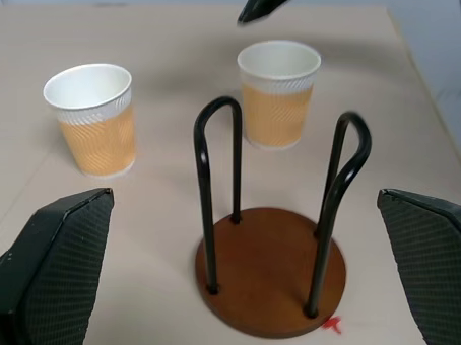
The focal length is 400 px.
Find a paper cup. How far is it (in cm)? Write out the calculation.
Location: (88, 95)
Endpoints: (86, 65), (91, 174)
Apparent size = sqrt((91 - 86)^2 + (174 - 65)^2) = 109 px
Actual size ≈ 10.3 cm
Distance from the camera = focal length * actual size / apparent size = 400 * 10.3 / 109 = 37.8 cm
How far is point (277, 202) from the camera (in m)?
0.340
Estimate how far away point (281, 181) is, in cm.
36.0
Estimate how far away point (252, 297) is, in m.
0.267
